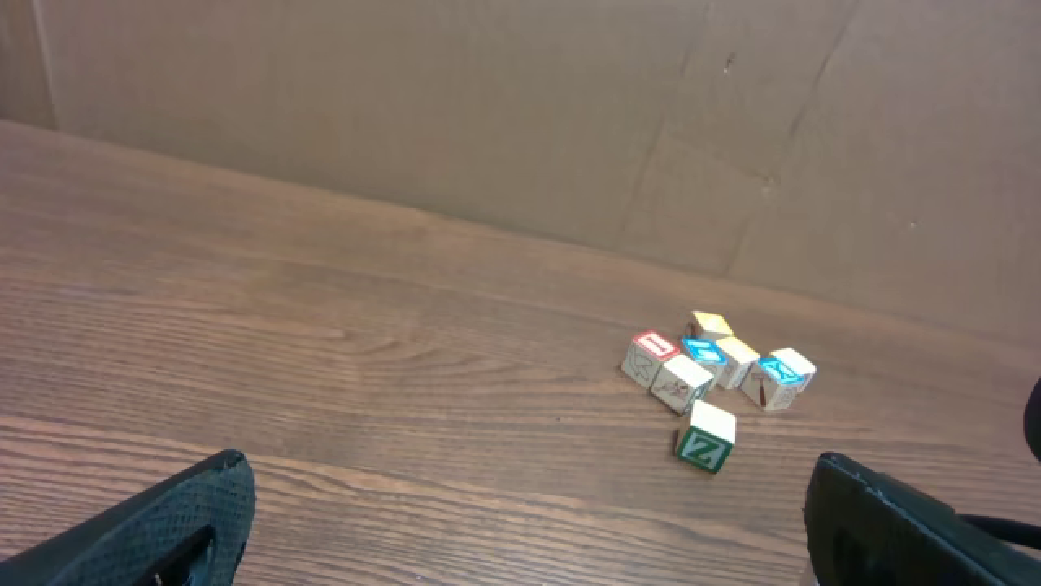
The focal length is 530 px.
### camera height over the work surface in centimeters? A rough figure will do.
24

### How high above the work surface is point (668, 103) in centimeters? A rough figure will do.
18

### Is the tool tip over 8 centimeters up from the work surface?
Yep

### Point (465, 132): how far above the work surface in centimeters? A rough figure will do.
9

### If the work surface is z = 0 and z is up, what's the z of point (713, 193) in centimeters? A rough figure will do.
10

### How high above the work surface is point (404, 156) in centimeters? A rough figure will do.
5

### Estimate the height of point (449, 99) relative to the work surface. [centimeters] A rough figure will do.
12

